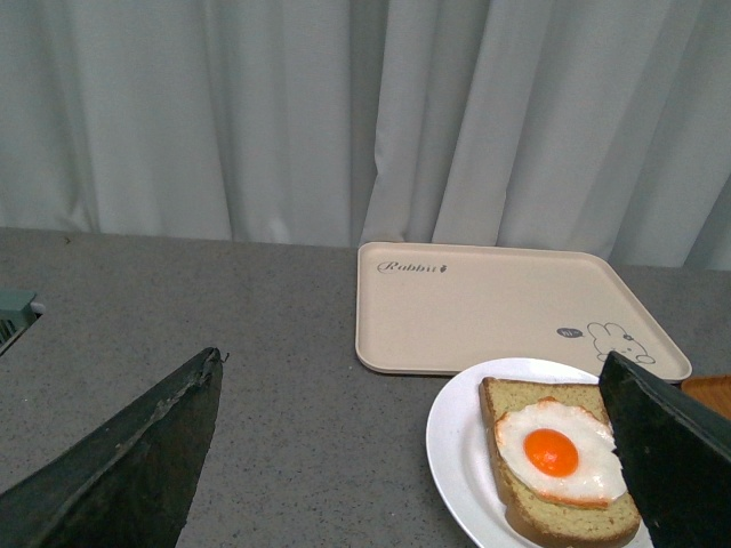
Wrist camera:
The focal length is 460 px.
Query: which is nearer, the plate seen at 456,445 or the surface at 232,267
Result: plate seen at 456,445
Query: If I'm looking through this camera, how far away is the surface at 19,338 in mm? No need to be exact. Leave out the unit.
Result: 497
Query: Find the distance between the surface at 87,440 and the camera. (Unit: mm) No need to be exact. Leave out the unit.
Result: 69
